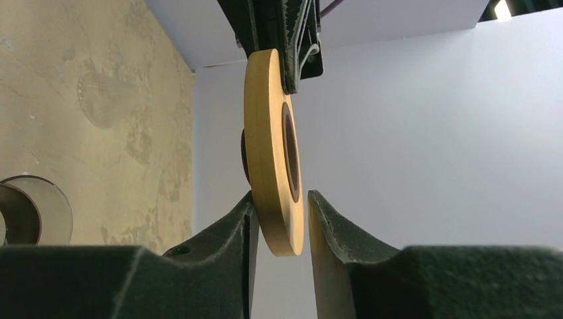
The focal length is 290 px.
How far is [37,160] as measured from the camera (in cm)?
35.0

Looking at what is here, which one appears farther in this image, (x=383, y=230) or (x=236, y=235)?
(x=383, y=230)

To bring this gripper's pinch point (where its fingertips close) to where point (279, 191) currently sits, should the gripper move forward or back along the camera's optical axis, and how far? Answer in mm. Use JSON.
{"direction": "back", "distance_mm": 25}

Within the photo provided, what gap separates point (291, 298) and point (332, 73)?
2.137 feet

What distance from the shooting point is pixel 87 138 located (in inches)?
17.20

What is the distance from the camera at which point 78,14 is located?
45.0 cm

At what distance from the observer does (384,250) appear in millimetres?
75

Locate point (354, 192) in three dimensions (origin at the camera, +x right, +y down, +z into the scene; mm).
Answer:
(183, 76, 777)

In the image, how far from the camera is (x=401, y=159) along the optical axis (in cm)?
78.7

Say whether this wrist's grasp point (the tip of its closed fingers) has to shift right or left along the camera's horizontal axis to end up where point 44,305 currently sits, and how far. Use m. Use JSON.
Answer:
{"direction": "left", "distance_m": 0.024}

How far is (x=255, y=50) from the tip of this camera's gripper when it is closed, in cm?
8.9

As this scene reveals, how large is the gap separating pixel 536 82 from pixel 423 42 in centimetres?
32.2

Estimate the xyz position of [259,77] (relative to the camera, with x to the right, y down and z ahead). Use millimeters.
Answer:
(-12, -38, 128)

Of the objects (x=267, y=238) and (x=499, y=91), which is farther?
(x=499, y=91)

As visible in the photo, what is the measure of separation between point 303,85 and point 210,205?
0.451 metres

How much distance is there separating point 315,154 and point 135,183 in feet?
1.520

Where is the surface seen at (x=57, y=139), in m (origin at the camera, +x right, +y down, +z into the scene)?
(-0.308, -0.033, 0.382)

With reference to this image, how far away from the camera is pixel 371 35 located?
86.9 centimetres

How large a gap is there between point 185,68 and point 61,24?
464 mm

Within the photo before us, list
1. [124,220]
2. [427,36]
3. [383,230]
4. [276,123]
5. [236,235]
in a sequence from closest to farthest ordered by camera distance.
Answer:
[236,235] → [276,123] → [124,220] → [383,230] → [427,36]

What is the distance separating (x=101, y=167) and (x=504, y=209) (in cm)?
89.7

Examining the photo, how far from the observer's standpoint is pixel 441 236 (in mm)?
722

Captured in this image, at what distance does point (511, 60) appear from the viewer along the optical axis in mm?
824

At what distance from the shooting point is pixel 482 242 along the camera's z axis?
2.324 feet

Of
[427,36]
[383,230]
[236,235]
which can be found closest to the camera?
[236,235]

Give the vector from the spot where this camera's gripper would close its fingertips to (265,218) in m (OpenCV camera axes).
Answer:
(-0.008, 0.009, -0.022)

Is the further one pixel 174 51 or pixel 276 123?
pixel 174 51
